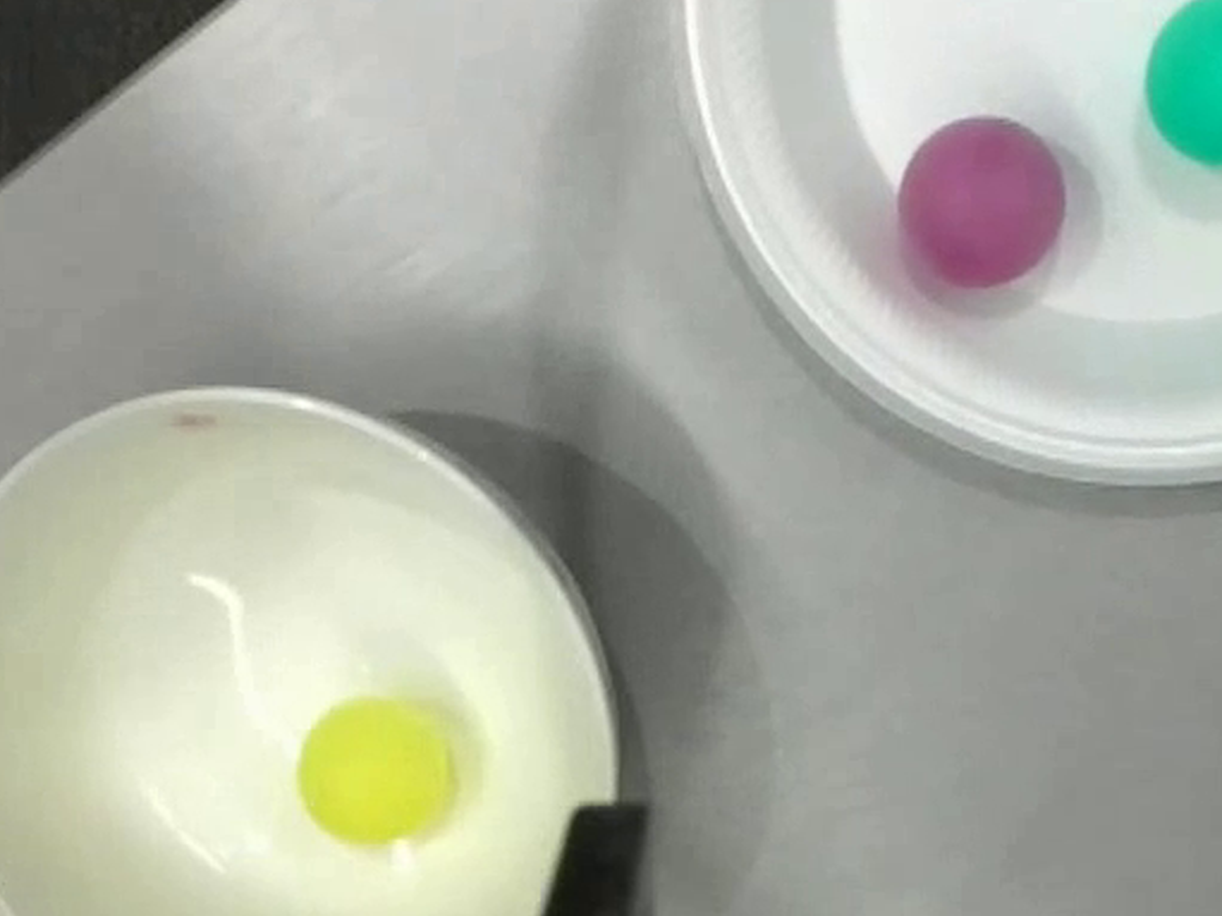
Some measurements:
<question>If the wrist turned the camera away from the white bowl at (77, 613), would it be turning right or left?</question>
<answer>Right</answer>
<question>To keep a napkin apart from the yellow ball at (376, 776), which side of the photo, left or right, should it be placed on?</question>
<answer>Right</answer>
<question>Starting from the middle of the photo, should the arm slide right or left to avoid the pink ball at (984, 204)?</question>
<answer>Left</answer>
<question>To keep the white plate at (1153, 431) in the shot while discarding one half, right or left, which half goes?</question>
<answer>Left</answer>
<question>If y increases upward from the bottom of the image, is the y of the pink ball at (984, 204) minus the y of the yellow ball at (376, 776) positive or negative?</question>
<answer>Positive</answer>
